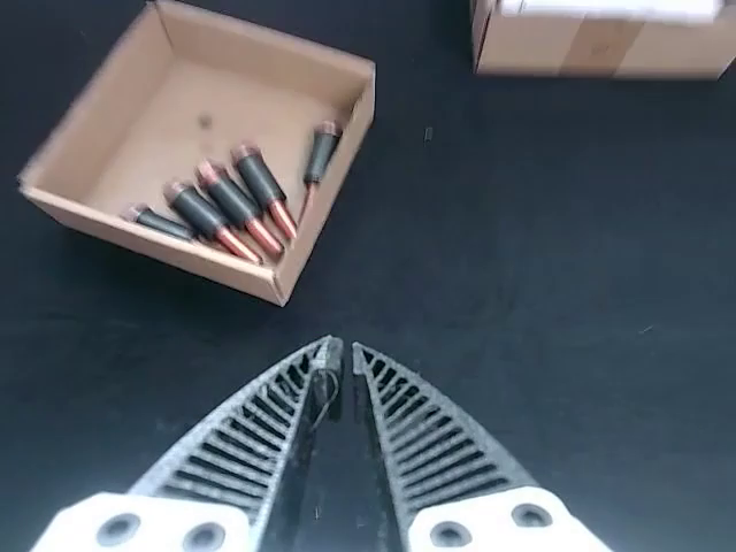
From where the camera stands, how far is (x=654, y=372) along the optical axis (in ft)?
0.953

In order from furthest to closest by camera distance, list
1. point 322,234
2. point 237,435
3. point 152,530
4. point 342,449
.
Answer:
point 322,234, point 342,449, point 237,435, point 152,530

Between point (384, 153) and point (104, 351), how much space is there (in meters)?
0.210

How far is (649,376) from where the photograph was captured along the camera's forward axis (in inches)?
11.40

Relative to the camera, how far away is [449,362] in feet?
0.962

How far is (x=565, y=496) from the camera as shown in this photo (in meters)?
0.265

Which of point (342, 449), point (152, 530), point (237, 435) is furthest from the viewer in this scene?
point (342, 449)

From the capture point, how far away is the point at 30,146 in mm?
355

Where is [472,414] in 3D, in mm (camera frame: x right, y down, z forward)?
(59, 79, 282)

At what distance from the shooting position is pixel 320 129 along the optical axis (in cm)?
33.5

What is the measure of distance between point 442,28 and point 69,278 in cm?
31.4

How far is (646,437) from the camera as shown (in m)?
0.277

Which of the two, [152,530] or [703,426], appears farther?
[703,426]

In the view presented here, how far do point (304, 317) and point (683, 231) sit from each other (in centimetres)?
24.0

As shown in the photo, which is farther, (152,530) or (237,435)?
(237,435)

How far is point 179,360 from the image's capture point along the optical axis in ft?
0.965

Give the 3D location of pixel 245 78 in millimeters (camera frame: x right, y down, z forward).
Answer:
(-81, -131, 365)

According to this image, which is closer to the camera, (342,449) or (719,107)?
(342,449)

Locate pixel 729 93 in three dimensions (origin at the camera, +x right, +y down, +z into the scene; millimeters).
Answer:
(261, -124, 370)

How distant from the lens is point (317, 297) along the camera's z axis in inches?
12.16

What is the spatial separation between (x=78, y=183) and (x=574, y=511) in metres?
0.336

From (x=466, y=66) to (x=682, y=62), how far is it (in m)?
0.151

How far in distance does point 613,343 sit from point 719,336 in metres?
0.061
